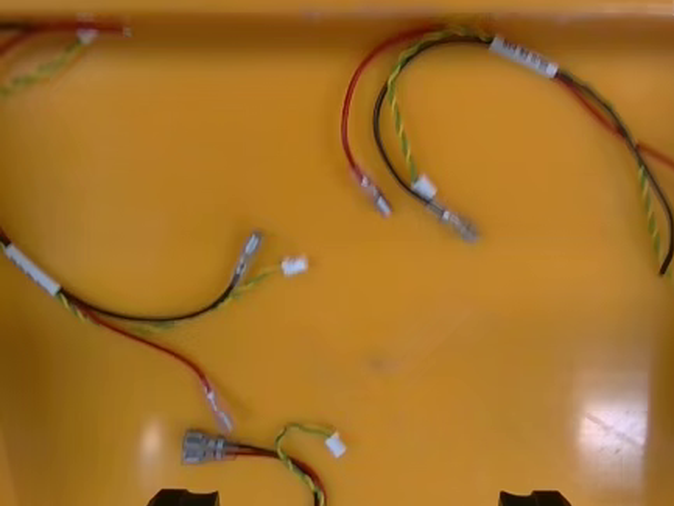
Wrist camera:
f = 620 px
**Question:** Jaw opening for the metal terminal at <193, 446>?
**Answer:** Roughly 1.8cm

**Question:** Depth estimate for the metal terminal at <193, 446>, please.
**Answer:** Roughly 24.8cm

